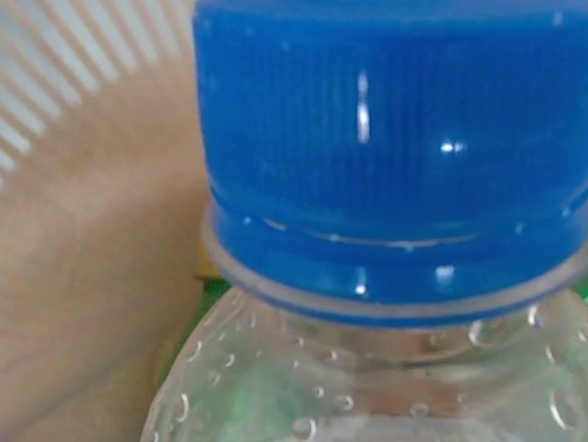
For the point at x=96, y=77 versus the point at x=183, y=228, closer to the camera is the point at x=96, y=77.
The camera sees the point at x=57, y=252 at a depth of 17.6 cm.
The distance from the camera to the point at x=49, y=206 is 16.9 cm.
